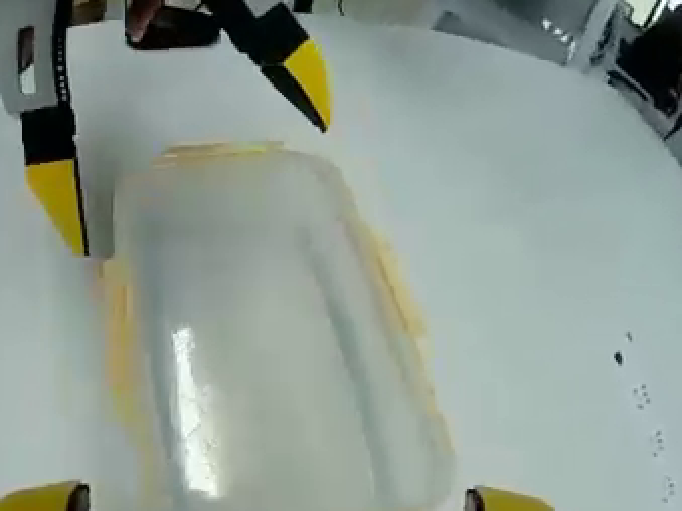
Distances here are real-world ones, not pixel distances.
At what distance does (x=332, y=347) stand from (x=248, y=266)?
6.8 cm

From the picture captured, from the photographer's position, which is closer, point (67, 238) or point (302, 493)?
point (67, 238)

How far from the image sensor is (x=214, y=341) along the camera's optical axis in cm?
21.1

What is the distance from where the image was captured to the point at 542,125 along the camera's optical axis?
45.2 cm

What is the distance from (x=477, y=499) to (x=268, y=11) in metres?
0.191

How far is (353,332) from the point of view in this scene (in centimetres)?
23.4

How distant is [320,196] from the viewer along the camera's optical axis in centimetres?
28.9

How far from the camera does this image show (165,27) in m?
0.361

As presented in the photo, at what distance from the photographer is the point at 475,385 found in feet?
0.768

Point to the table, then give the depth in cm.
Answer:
(568, 274), 31.1 cm

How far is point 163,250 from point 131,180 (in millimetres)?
67

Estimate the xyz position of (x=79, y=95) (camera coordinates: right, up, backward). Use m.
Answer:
(-0.224, 0.148, -0.304)

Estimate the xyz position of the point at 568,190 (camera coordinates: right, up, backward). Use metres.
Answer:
(0.233, 0.068, -0.384)

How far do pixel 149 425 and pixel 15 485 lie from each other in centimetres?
8.0

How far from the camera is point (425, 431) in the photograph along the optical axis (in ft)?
0.690

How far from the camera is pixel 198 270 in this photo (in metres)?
0.232

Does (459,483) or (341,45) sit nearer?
(459,483)

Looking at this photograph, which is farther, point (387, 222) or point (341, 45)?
point (341, 45)
